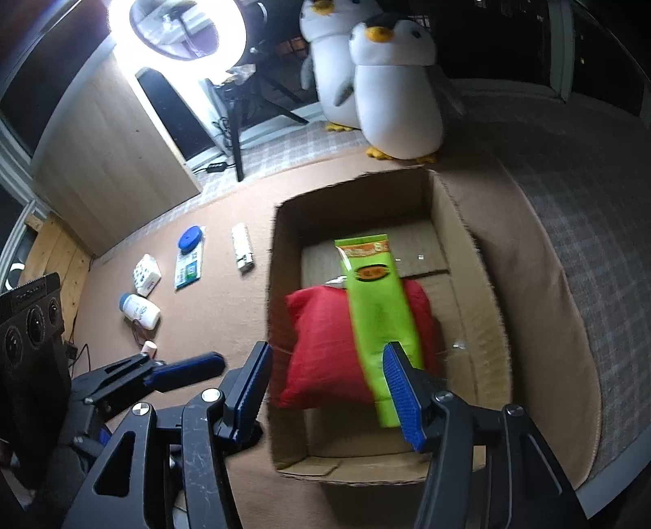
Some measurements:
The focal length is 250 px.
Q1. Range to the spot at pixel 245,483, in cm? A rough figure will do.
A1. Roughly 20 cm from the viewpoint.

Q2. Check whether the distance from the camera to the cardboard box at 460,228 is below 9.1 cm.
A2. No.

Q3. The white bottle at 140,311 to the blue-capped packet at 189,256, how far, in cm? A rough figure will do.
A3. approx 13 cm

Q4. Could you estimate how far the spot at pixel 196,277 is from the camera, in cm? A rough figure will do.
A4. Around 35 cm.

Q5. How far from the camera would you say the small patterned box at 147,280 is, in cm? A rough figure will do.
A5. I'd estimate 37 cm.

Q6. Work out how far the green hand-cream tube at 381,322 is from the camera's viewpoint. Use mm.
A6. It's 172 mm away.

